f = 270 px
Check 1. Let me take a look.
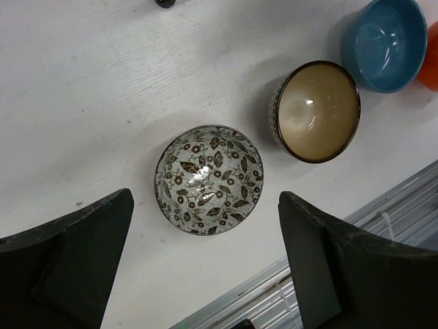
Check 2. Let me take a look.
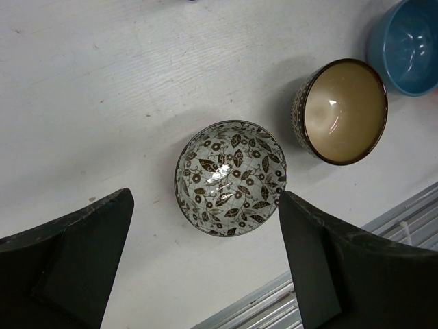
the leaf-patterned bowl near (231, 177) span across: 4.6 inches.
